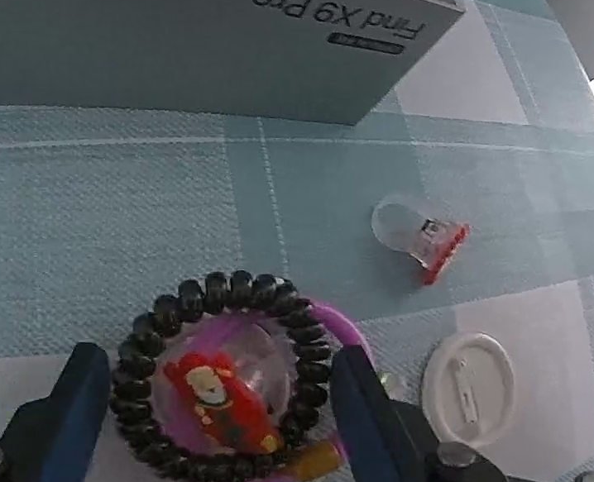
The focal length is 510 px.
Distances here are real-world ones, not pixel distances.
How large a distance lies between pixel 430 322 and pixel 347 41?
90mm

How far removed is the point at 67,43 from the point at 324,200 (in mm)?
88

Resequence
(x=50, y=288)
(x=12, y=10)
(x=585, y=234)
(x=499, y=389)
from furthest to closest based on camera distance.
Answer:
(x=585, y=234)
(x=499, y=389)
(x=50, y=288)
(x=12, y=10)

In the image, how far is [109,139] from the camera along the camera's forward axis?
13.6 cm

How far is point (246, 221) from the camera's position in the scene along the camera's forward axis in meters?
0.146

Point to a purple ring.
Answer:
(345,326)

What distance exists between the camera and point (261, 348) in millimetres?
117

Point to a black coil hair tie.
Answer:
[217, 380]

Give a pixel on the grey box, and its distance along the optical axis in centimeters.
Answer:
[94, 34], 10.7 centimeters

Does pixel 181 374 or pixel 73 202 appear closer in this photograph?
pixel 181 374

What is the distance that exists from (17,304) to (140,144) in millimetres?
57

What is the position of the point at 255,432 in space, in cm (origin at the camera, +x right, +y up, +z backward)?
(-0.8, -4.2, -10.6)

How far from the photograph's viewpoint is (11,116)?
4.96 inches

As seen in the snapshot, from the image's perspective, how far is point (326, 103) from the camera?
6.11 inches

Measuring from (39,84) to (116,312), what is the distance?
66 mm

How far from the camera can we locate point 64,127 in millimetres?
132

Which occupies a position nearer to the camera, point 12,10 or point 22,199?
point 12,10

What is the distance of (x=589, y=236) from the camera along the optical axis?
0.682ft

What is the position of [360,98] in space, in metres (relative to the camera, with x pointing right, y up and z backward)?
(0.021, 0.044, -0.155)

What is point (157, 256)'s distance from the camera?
0.434ft
